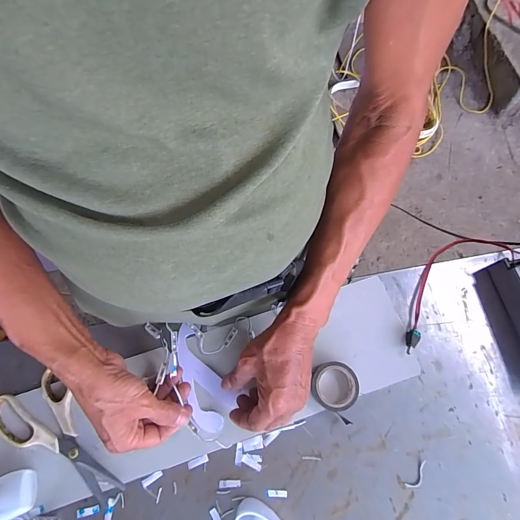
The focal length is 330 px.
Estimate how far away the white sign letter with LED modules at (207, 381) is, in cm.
40.8
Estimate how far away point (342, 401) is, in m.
0.407
